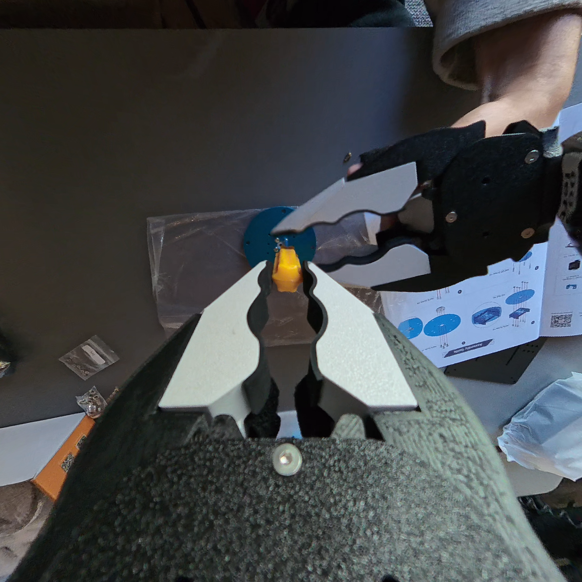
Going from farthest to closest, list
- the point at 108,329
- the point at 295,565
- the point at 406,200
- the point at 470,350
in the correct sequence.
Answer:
the point at 470,350, the point at 108,329, the point at 406,200, the point at 295,565

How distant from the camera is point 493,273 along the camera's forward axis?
1.019 feet

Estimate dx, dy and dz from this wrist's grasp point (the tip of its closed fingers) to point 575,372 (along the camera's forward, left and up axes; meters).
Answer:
(0.241, -0.459, -0.146)

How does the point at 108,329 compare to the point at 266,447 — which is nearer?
the point at 266,447

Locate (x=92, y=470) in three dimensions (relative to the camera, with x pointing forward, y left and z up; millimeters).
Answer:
(51, 42, -38)

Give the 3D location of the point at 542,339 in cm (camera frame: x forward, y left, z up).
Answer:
(36.1, -37.1, -7.1)

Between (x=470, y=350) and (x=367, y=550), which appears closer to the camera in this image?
(x=367, y=550)

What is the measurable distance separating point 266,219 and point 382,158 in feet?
0.467

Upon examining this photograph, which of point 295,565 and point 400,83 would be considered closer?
point 295,565

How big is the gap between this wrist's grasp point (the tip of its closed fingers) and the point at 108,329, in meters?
0.268

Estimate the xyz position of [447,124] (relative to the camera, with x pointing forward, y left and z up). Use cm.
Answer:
(24.4, -15.7, 16.6)

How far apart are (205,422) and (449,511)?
2.10 inches

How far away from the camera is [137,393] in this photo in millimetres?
66

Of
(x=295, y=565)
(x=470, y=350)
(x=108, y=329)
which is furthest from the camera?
(x=470, y=350)

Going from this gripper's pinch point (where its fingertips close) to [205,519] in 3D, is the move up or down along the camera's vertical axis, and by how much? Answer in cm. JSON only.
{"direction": "down", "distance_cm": 5.4}

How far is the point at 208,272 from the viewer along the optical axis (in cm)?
27.9

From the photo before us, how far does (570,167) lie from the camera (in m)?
0.109

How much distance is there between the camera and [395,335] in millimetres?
85

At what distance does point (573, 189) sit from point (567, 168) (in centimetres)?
1.8

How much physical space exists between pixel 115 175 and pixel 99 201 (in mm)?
31

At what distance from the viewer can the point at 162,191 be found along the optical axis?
0.800ft

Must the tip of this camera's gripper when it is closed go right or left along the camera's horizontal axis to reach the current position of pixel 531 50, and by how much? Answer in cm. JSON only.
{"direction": "right", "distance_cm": 15.8}

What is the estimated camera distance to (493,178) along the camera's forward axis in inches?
5.22

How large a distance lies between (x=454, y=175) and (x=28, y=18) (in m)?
0.338

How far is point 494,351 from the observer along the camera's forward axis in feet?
1.177

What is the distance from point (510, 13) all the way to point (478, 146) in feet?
0.349

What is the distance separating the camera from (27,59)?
0.198 meters
